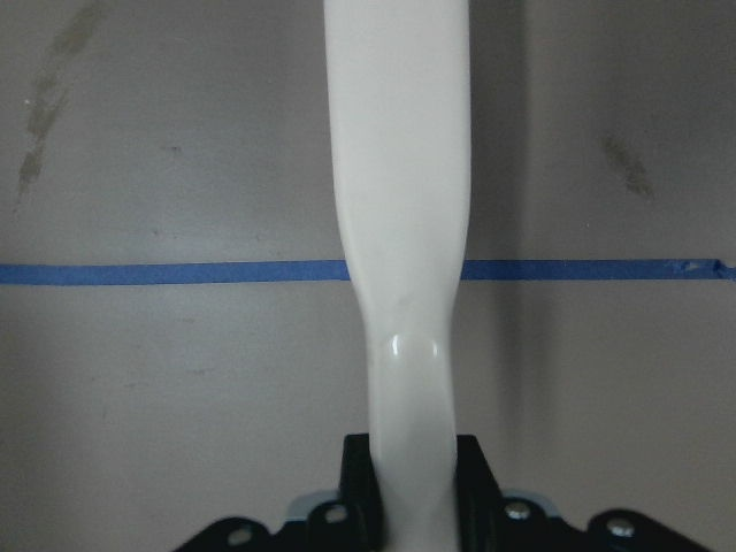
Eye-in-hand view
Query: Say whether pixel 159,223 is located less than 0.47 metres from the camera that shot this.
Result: Yes
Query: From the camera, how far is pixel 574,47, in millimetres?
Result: 238 millimetres
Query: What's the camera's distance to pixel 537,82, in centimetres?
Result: 24 centimetres
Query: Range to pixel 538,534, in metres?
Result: 0.10 metres
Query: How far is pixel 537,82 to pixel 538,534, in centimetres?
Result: 20 centimetres
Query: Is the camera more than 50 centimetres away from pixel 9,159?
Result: No
